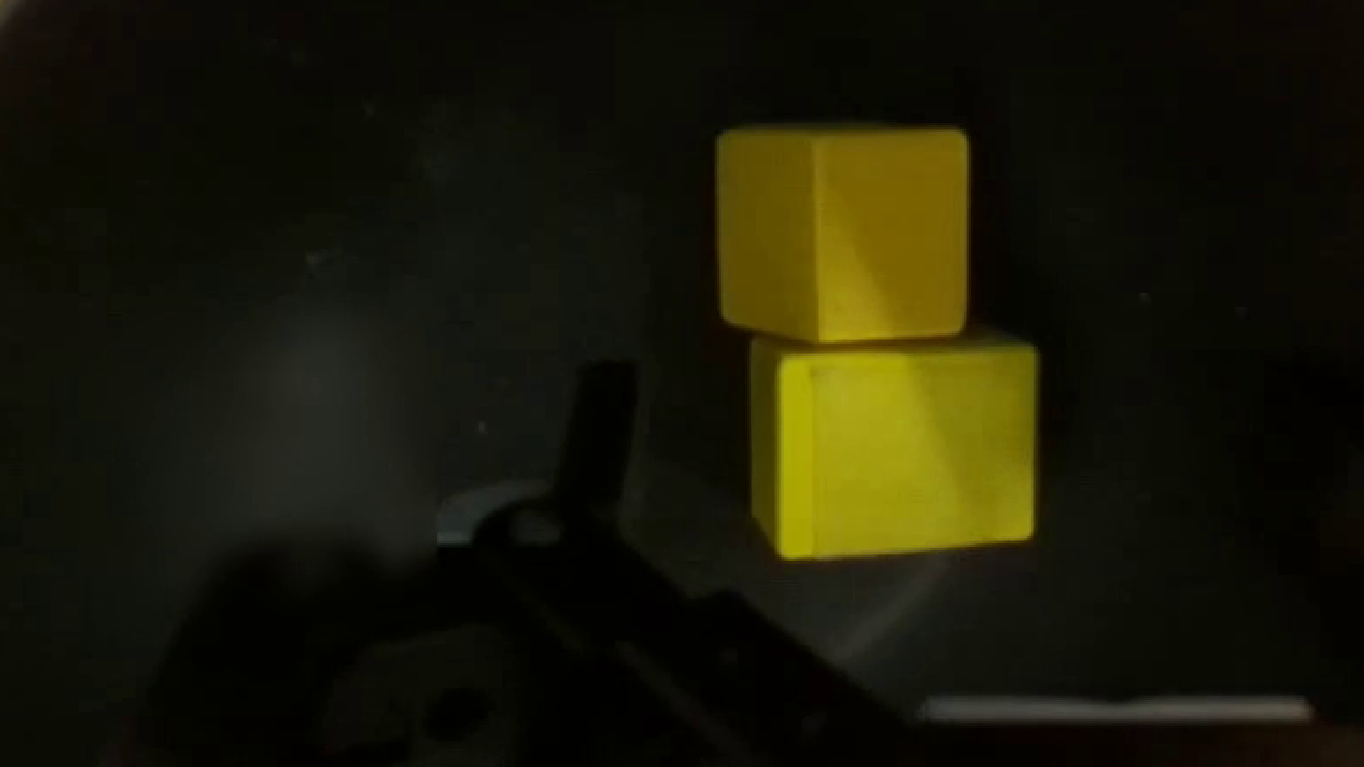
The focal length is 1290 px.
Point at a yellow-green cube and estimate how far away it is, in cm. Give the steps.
Position in the image: (889, 424)
Endpoints: (893, 345), (894, 553)
Size in pixels = sqrt((894 - 893)^2 + (553 - 345)^2) = 208 px
Actual size: about 2.9 cm
Distance from the camera = focal length * actual size / size in pixels = 1290 * 2.9 / 208 = 18.0 cm
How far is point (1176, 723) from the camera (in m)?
0.10
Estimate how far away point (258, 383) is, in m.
0.16
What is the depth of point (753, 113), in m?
0.18
